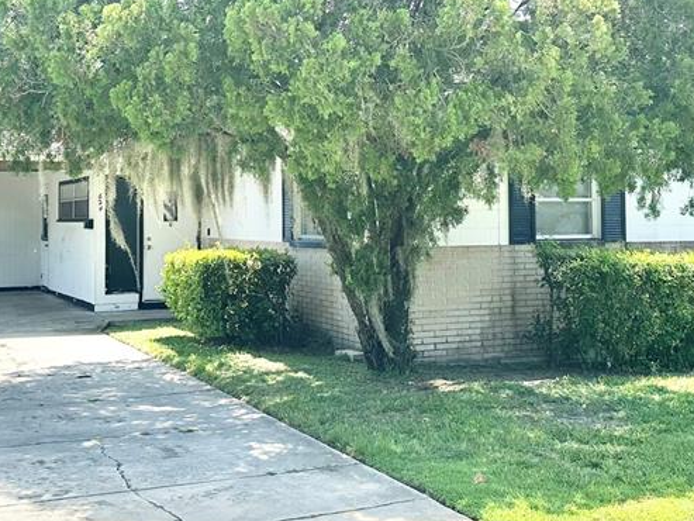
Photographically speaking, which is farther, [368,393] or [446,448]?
[368,393]

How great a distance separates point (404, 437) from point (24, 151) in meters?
4.64

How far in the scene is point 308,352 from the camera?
1143 centimetres

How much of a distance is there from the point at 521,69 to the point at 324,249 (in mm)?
5158

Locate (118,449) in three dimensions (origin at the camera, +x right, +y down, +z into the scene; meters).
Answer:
(-1.57, 1.29, 7.09)

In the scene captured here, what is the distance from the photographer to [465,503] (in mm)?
5618

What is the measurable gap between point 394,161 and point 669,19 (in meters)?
2.54

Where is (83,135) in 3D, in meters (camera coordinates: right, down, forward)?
(-2.22, -1.05, 8.45)

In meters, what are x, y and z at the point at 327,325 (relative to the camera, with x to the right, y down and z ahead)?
(-0.23, 0.75, 11.91)

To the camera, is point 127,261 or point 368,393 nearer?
point 368,393

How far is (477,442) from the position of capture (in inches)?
277

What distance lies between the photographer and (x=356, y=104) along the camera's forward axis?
7.00 metres

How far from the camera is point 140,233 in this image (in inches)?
619

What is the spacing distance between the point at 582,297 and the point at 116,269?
819 centimetres

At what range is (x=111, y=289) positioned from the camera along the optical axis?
15.7m

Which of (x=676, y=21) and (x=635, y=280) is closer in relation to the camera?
(x=676, y=21)

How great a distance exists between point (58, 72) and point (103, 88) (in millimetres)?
356

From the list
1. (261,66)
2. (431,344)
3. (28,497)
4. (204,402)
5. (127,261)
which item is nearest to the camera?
(28,497)

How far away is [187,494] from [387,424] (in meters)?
2.05

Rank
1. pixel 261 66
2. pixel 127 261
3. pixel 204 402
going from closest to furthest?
pixel 261 66 → pixel 204 402 → pixel 127 261

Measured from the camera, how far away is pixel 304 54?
690 cm

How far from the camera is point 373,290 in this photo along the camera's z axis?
9.31 meters

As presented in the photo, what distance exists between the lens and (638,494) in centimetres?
574
